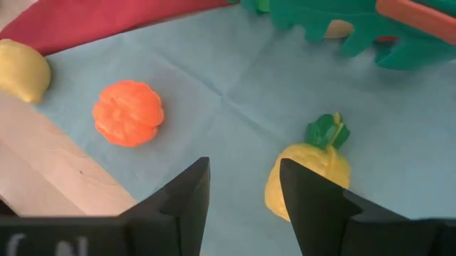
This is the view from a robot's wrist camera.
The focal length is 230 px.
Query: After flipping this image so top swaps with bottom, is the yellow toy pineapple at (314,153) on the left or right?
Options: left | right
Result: right
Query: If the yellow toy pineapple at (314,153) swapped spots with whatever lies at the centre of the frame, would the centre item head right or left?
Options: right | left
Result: right
